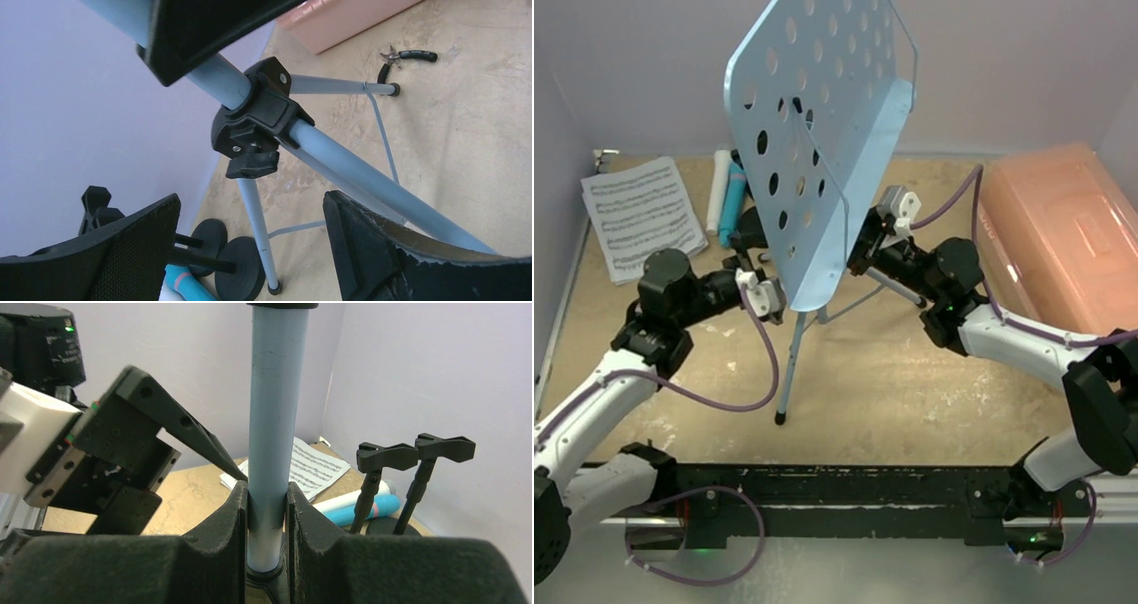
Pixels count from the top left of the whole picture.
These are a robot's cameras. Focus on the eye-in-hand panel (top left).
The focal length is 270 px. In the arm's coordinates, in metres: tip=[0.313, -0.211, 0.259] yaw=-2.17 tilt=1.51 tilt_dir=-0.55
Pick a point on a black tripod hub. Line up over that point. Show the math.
Black tripod hub: pixel (257, 125)
Going straight down, the gripper lands at: (409, 277)
Gap right in the picture ~ 0.027 m (as if seen from straight overhead; perspective puts the point's pixel left of the landing spot)
Gap up in the picture ~ 0.019 m
Picture right, in the arm's axes = (cos(yaw), sin(yaw)) = (cos(-2.17), sin(-2.17)) = (-0.564, -0.826)
Picture up, in the arm's axes = (-sin(yaw), cos(yaw)) = (0.826, -0.564)
Move = gap right * picture right + gap up * picture up = 0.027 * (-0.564, -0.826) + 0.019 * (0.826, -0.564) = (0.000, -0.033) m
New position = tip + move = (0.313, -0.211) + (0.000, -0.033) = (0.313, -0.244) m
Distance to move = sqrt(0.000**2 + (-0.033)**2) = 0.033 m
Lined up to begin with (within 0.02 m)? 0.033 >= 0.02, so no
